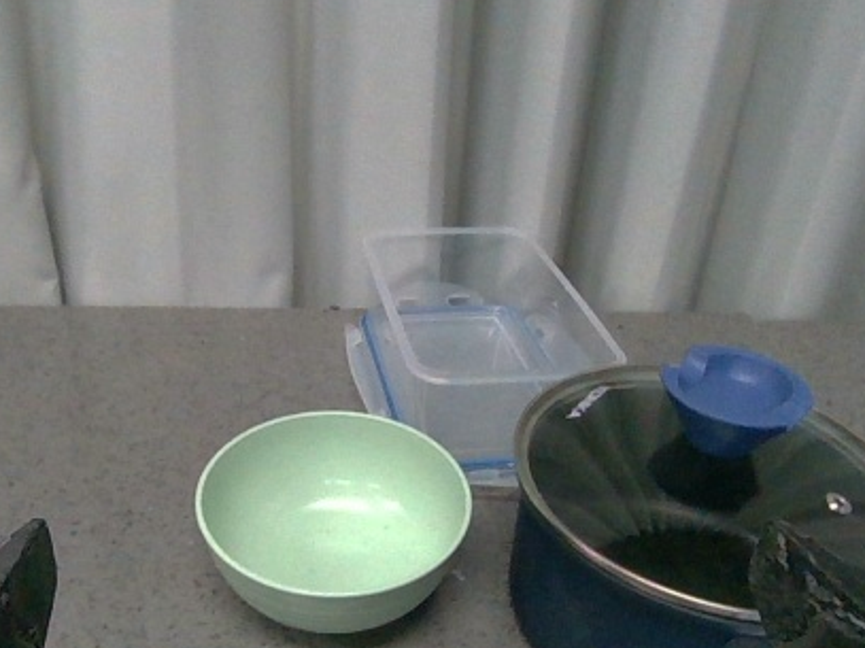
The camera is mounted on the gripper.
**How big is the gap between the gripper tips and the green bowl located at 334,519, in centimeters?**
37.8 centimeters

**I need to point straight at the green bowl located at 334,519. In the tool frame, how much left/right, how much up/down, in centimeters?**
right by 0.1 centimeters and down by 24.8 centimeters

